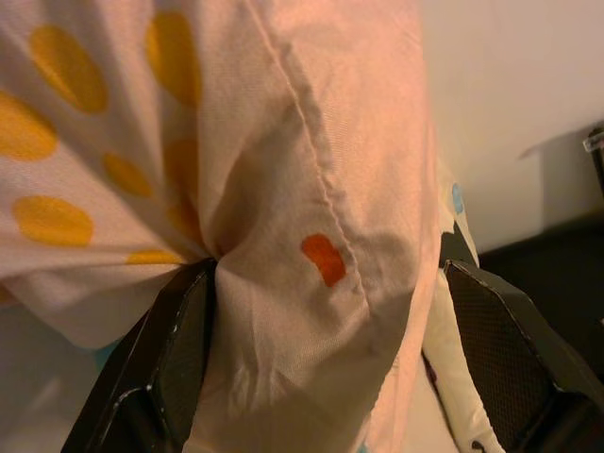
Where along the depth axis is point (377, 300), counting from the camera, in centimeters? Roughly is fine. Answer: 9
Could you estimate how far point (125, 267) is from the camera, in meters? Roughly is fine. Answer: 0.10
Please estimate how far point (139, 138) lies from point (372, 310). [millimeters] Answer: 63
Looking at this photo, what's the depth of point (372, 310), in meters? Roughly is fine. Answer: 0.09
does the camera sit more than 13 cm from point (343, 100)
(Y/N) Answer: N
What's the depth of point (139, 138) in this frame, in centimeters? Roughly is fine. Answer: 8
